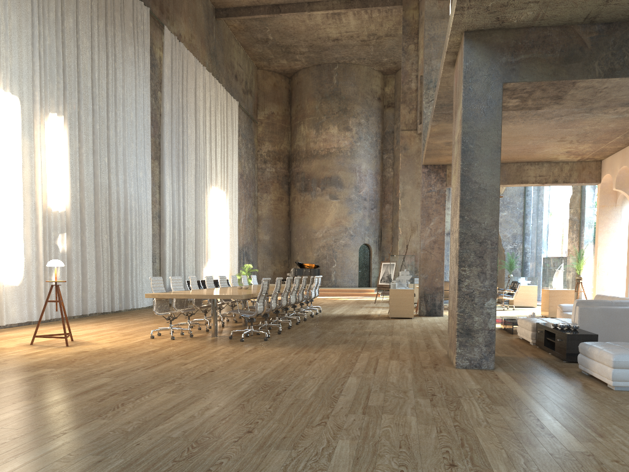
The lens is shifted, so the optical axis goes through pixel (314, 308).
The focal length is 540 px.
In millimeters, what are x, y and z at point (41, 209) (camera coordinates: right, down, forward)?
(-5575, -2023, 11022)

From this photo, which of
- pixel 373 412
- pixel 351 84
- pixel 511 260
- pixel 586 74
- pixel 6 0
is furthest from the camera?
pixel 351 84

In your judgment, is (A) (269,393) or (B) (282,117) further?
(B) (282,117)

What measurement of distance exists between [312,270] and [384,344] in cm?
1824

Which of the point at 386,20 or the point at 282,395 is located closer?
the point at 282,395

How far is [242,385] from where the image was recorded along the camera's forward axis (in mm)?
5323

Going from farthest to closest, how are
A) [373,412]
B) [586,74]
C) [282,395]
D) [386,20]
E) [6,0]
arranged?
[386,20], [6,0], [586,74], [282,395], [373,412]

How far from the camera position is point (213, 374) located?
588 centimetres

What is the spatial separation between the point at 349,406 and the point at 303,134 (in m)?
25.5

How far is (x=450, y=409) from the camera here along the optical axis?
4467 mm

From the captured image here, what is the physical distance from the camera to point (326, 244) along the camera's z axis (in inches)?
1091

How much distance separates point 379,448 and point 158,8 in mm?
17386

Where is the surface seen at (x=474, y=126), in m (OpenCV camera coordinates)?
(1.82, -2.08, 6.16)

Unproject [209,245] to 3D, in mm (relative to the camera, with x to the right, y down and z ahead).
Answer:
(-4044, -2451, 20845)

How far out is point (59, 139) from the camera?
459 inches

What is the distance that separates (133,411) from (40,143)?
29.0ft

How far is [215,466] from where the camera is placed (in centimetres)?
312

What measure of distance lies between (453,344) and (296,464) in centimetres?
395

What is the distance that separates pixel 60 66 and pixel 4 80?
1.85 meters

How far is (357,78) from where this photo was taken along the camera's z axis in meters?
27.2

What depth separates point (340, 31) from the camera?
2348 cm

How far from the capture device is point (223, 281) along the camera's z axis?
498 inches

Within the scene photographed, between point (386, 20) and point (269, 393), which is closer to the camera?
point (269, 393)
